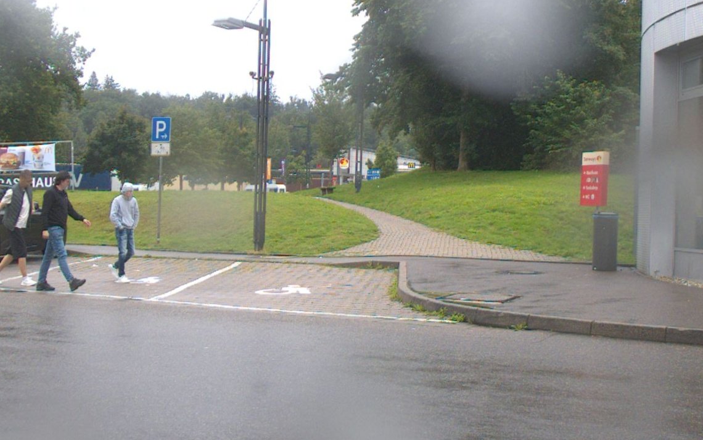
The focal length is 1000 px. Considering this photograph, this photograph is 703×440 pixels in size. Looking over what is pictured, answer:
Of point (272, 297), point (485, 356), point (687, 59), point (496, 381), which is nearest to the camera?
point (496, 381)

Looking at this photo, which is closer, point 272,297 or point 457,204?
point 272,297

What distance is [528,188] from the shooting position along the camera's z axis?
33.5 metres

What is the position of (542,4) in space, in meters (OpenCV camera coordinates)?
(7.81, -8.40, 40.47)

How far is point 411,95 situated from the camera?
49.8m

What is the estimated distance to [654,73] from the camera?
55.6ft

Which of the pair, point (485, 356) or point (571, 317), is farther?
point (571, 317)

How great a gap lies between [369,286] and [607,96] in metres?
27.9

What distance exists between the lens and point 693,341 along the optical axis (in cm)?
1021

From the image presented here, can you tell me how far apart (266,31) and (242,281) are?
7862 mm

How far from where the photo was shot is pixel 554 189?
3368 centimetres

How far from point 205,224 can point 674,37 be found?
49.7 feet

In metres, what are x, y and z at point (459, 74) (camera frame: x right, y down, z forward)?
(4.82, -6.18, 44.34)

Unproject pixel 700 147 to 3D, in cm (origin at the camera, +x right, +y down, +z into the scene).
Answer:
(591, -116, 1686)

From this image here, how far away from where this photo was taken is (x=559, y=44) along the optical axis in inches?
1792

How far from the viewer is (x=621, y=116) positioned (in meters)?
41.2

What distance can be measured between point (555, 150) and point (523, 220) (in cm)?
1316

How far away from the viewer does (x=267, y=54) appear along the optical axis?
23053 mm

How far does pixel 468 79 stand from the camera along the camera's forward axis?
4627cm

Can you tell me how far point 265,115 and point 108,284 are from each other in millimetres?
7355

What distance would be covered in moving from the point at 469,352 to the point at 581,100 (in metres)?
33.5

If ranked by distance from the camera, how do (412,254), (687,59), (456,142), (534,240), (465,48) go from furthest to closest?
(456,142)
(465,48)
(534,240)
(412,254)
(687,59)

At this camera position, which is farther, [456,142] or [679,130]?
[456,142]
